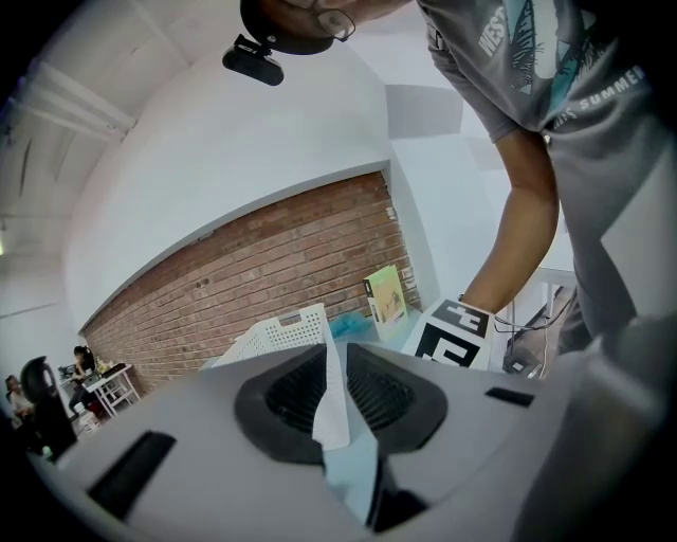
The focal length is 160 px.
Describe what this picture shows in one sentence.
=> A fisheye view past dark gripper fingers shows a white perforated basket and a green and yellow box by a brick wall, with a person in a grey T-shirt leaning in on the right beside black-and-white square markers.
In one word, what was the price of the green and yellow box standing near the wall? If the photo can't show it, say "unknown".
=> Unknown
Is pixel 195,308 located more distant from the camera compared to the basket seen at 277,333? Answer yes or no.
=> yes
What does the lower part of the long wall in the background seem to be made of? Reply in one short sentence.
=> It seems to be made of reddish bricks.
